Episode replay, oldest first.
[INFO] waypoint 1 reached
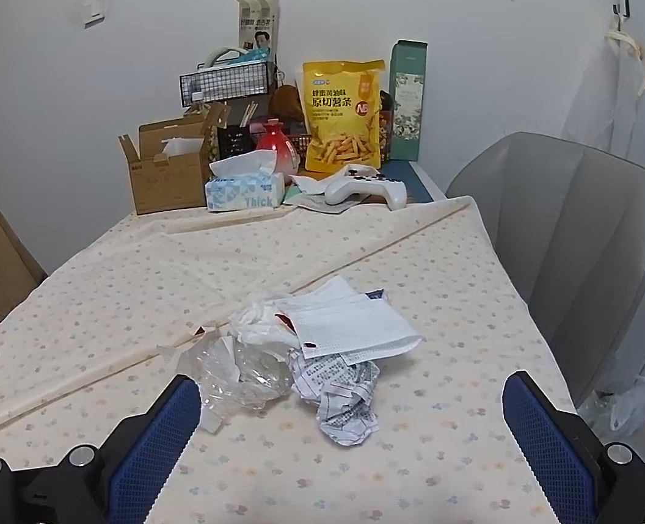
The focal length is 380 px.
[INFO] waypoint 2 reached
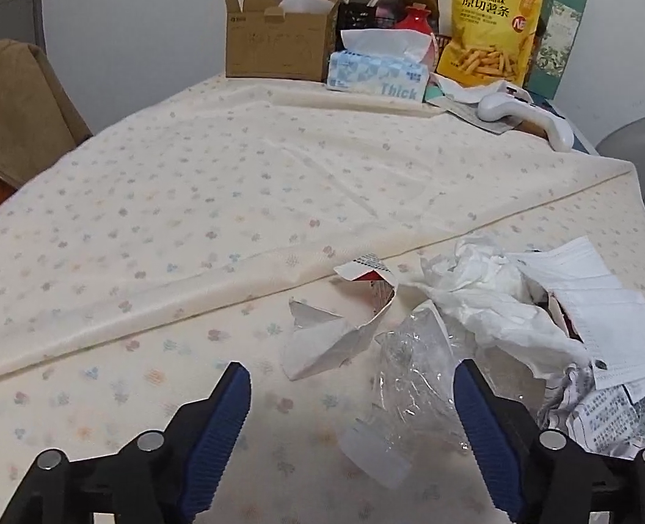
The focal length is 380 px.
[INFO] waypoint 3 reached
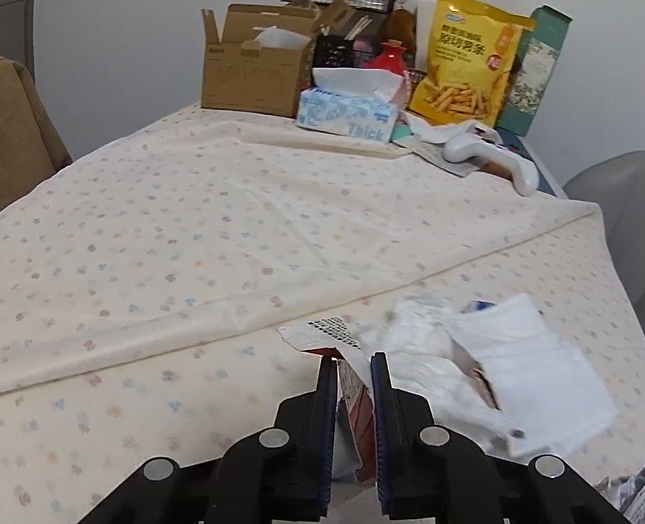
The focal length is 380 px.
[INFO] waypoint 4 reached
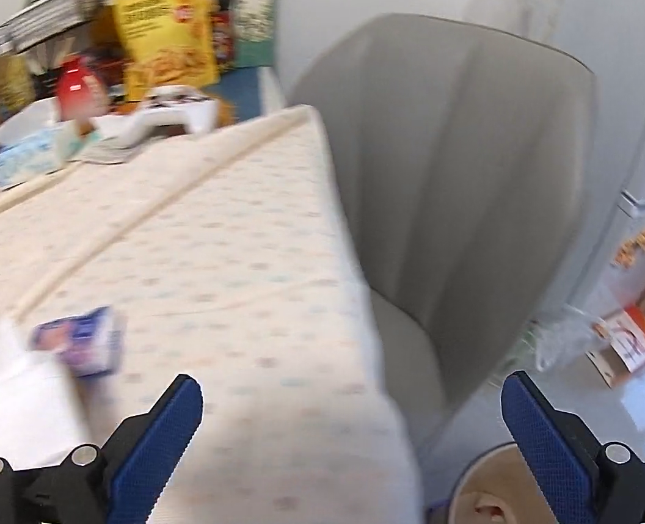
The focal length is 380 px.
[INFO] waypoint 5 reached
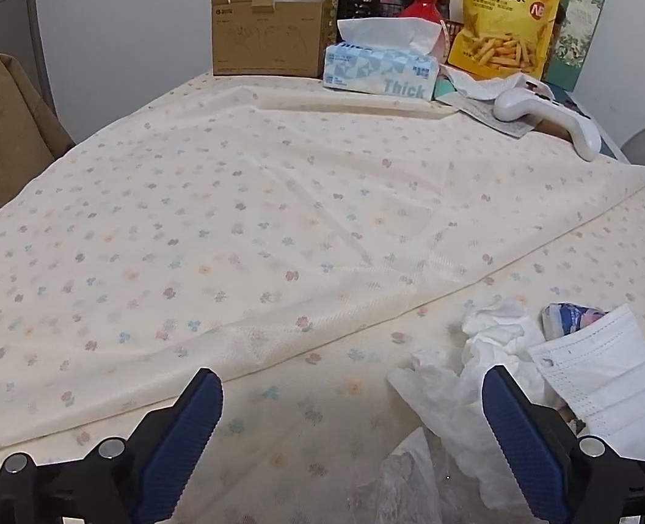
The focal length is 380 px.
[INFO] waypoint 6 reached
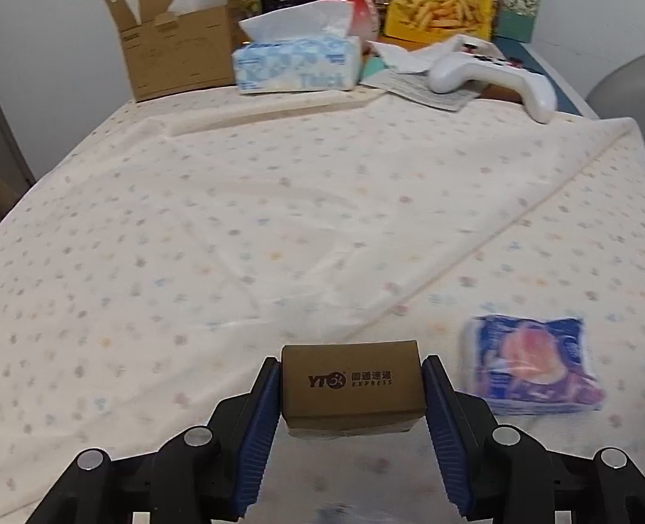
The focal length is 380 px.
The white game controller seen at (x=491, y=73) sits 14 inches from the camera.
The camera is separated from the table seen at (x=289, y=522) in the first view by 8 inches.
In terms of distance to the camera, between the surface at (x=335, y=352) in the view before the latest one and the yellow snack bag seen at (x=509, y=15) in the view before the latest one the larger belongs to the yellow snack bag seen at (x=509, y=15) in the view before the latest one.
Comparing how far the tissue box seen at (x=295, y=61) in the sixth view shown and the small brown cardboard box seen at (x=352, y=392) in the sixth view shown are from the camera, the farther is the tissue box.
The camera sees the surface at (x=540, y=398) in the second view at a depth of 5 inches.
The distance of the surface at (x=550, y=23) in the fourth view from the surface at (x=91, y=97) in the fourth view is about 40 inches.
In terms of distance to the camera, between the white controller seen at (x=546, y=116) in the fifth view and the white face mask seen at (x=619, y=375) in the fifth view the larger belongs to the white controller.
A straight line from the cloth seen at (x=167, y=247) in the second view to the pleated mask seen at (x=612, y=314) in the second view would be 11 inches long.
